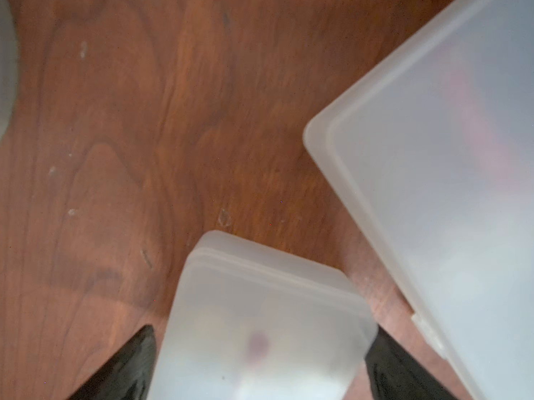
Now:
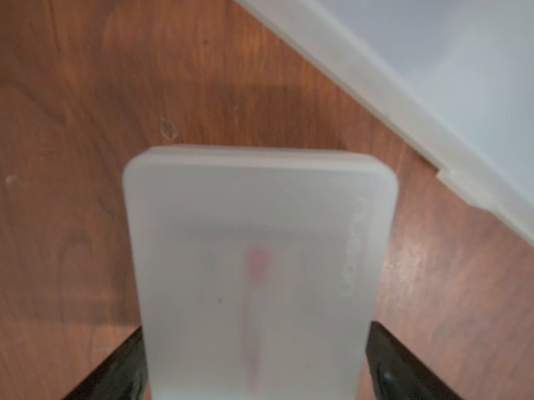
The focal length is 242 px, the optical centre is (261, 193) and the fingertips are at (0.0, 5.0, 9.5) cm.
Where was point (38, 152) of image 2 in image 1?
[108, 199]
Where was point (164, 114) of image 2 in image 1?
[225, 207]
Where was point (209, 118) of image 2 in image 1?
[260, 221]
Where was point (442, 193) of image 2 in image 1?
[412, 329]
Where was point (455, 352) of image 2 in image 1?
out of view
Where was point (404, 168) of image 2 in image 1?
[389, 301]
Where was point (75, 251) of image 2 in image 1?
[105, 284]
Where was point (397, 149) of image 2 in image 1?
[388, 285]
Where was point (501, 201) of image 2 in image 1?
[449, 350]
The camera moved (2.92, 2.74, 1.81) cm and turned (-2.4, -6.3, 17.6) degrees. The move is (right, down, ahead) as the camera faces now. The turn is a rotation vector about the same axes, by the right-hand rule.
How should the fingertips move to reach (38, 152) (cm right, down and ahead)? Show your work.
In image 1: (108, 199)
Lens distortion: small
With the camera's turn undone = (108, 199) rotated by (2.4, 6.3, -17.6) degrees = (150, 228)
Parallax in x = 150 - 38 = 112 px
Pixels from centre = 150 - 261 = -111 px
Depth = (focal length × move right - pixels from centre × move ahead) / parallax = (242 × 2.92 - (-111) × 1.81) / 112 = (706.64 - (-200.91)) / 112 = 907.55 / 112 = 8.1 cm
Right of the camera = (x - centre x) × depth / focal length = (38 - 261) × 8.1 / 242 = -7.5 cm
Down from the camera = (y - centre y) × depth / focal length = (152 - 193) × 8.1 / 242 = -1.4 cm
From the fingertips = (right, down, depth) - fingertips = (-7.5, -1.4, 8.1) - (0.0, 5.0, 9.5) = (-7.5, -6.4, -1.4) cm
Would closing now pinch that exact spot? no
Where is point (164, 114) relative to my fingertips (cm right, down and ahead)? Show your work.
In image 1: (225, 207)
Lens distortion: small
With the camera's turn undone = (225, 207) rotated by (2.4, 6.3, -17.6) degrees = (256, 203)
Parallax in x = 256 - 164 = 92 px
Pixels from centre = 256 - 261 = -5 px
Depth = (focal length × move right - pixels from centre × move ahead) / parallax = (242 × 2.92 - (-5) × 1.81) / 92 = (706.64 - (-9.05)) / 92 = 715.69 / 92 = 7.8 cm
Right of the camera = (x - centre x) × depth / focal length = (164 - 261) × 7.8 / 242 = -3.1 cm
Down from the camera = (y - centre y) × depth / focal length = (114 - 193) × 7.8 / 242 = -2.5 cm
From the fingertips = (right, down, depth) - fingertips = (-3.1, -2.5, 7.8) - (0.0, 5.0, 9.5) = (-3.1, -7.5, -1.7) cm
Would closing now pinch that exact spot? no
